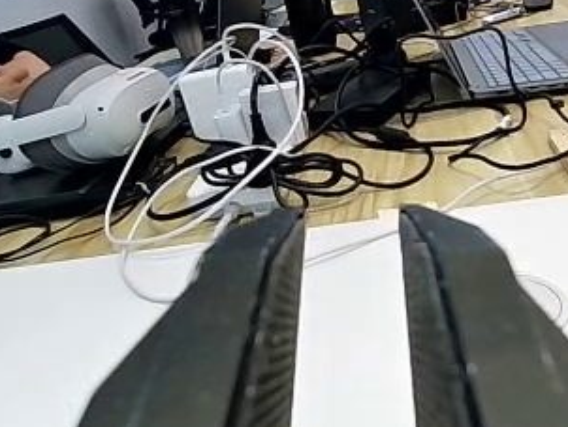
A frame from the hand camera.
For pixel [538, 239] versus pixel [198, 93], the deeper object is pixel [198, 93].
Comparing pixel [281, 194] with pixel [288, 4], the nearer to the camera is pixel [281, 194].
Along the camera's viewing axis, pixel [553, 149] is 49 cm out.
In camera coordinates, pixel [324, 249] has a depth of 42 cm.
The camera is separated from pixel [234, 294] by 7 cm.
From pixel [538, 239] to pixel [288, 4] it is 86 cm.
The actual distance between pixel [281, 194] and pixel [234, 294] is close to 43 cm.
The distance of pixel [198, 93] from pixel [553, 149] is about 36 cm.
